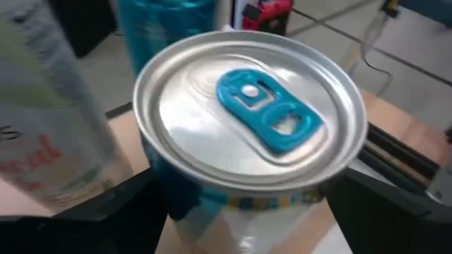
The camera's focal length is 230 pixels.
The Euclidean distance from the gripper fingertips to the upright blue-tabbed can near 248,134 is 4.3 centimeters.
